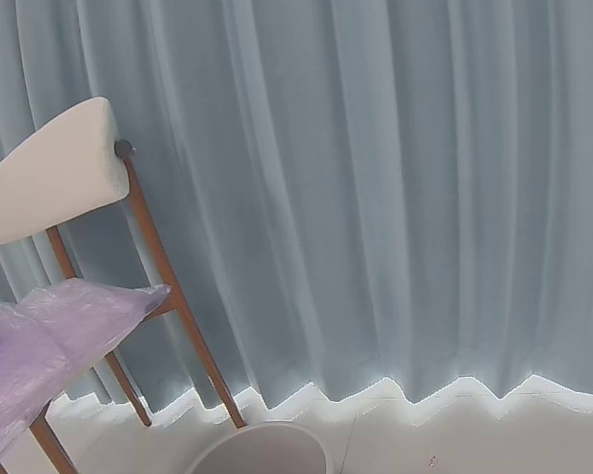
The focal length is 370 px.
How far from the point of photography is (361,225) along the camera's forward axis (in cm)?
73.2

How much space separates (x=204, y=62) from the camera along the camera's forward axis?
29.91 inches

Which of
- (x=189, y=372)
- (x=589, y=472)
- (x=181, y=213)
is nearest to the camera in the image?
(x=589, y=472)

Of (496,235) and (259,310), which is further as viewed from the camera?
(259,310)

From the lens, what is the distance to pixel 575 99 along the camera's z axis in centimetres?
52.2

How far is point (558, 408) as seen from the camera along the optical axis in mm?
617

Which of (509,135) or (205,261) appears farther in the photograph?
(205,261)

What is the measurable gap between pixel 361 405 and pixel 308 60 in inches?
28.67

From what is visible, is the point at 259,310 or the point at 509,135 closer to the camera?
the point at 509,135

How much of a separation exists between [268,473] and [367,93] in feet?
2.183

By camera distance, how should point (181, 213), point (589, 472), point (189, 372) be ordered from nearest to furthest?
point (589, 472)
point (181, 213)
point (189, 372)

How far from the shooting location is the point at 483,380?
729 mm

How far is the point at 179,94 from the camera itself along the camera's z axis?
754 mm

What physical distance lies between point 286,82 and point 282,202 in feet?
0.715

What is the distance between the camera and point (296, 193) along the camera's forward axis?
748 mm

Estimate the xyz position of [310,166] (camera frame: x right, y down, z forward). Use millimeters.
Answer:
(24, -135, 748)

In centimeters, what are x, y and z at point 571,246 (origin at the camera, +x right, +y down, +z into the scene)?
(50.3, -1.2, 58.4)

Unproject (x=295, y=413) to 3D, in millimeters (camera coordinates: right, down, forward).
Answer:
(-17, 412, 836)

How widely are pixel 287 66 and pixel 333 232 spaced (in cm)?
32.5

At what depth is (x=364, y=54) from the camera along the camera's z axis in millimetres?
625

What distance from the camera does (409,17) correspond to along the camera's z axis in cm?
60.3

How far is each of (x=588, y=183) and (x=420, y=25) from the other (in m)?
0.398

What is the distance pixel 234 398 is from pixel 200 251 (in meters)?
0.379
